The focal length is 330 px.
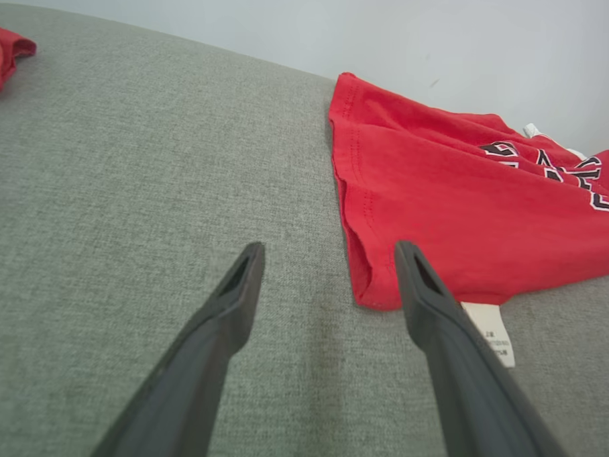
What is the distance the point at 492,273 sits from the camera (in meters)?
0.177

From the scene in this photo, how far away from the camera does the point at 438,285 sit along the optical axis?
0.277 ft

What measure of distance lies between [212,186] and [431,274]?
0.419 ft

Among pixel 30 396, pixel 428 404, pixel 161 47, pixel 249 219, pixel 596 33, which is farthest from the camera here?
pixel 596 33

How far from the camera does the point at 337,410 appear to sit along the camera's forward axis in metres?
0.126

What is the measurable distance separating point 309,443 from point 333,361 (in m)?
0.030

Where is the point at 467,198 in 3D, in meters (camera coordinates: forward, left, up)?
(0.224, -0.113, 0.021)

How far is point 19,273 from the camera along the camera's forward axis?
127 mm

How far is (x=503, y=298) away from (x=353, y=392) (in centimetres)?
10.5

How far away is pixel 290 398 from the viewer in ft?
0.409

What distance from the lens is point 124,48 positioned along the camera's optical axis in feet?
0.895

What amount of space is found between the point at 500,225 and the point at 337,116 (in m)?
0.142

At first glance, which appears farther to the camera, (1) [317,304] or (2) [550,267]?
(2) [550,267]

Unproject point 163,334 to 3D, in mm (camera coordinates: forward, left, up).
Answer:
(127, 53, -40)

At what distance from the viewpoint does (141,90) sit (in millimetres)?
228

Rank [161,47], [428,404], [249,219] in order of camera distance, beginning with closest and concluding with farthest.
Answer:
1. [428,404]
2. [249,219]
3. [161,47]

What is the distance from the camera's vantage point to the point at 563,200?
0.797 feet

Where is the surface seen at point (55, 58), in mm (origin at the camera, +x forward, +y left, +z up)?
(233, 178, 121)

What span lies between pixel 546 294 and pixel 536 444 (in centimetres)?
18.1

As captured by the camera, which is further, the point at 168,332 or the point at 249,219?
the point at 249,219

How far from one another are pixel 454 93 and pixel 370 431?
604 mm

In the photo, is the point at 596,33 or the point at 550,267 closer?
the point at 550,267

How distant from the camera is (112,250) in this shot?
5.57 inches
